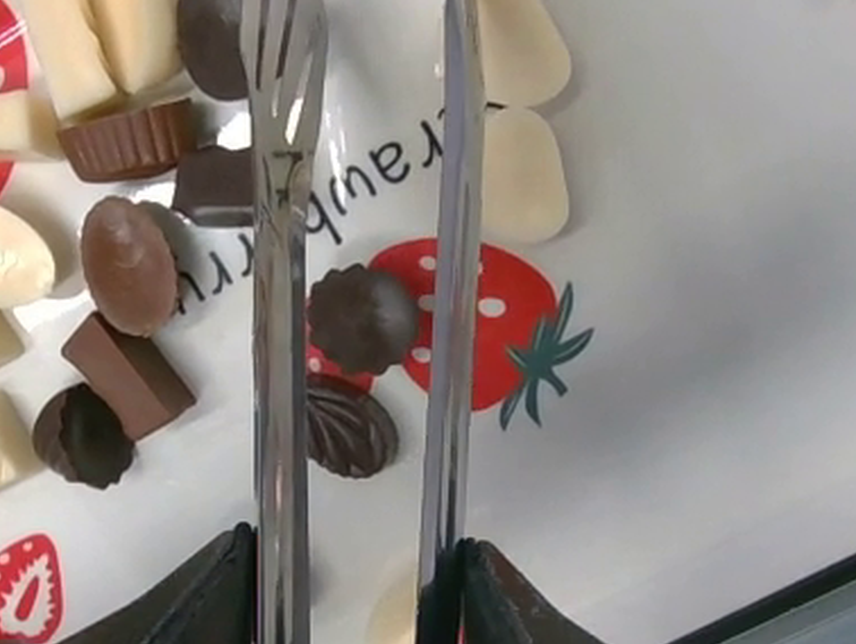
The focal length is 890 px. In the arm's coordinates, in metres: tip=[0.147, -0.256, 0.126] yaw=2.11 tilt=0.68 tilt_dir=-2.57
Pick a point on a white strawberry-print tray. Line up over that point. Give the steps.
White strawberry-print tray: at (737, 60)
Where the gripper would land: (384, 441)
Offset right in the image ≈ 0.092 m
Offset up in the image ≈ 0.102 m
Image right, in the arm's axes = (cos(yaw), sin(yaw)) = (cos(2.11), sin(2.11)) = (-0.513, 0.858)
Image up, in the arm's axes = (-sin(yaw), cos(yaw)) = (-0.858, -0.513)
Move = offset right · image right + offset up · image up = 0.092 · (-0.513, 0.858) + 0.102 · (-0.858, -0.513) = (-0.135, 0.027) m
Goal = tip + move = (0.147, -0.256) + (-0.135, 0.027) = (0.012, -0.229) m
Length of the move = √((-0.135)² + 0.027²) = 0.138 m
Lined up already (within 0.02 m)? 0.138 ≥ 0.02, so no
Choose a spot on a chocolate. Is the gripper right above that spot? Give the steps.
Chocolate: at (134, 266)
Where the gripper would land: (384, 441)
Offset right in the image ≈ -0.067 m
Offset up in the image ≈ 0.047 m
Image right, in the arm's axes = (cos(yaw), sin(yaw)) = (cos(2.11), sin(2.11)) = (-0.513, 0.858)
Image up, in the arm's axes = (-sin(yaw), cos(yaw)) = (-0.858, -0.513)
Move = offset right · image right + offset up · image up = -0.067 · (-0.513, 0.858) + 0.047 · (-0.858, -0.513) = (-0.006, -0.082) m
Goal = tip + move = (0.147, -0.256) + (-0.006, -0.082) = (0.141, -0.338) m
Length of the move = √((-0.006)² + (-0.082)²) = 0.082 m
Lined up (within 0.02 m)? 0.082 ≥ 0.02, so no
